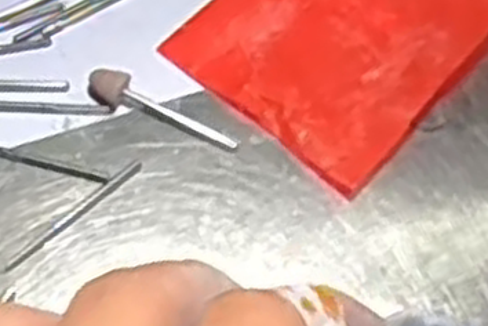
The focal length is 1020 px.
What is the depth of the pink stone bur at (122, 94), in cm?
26.2
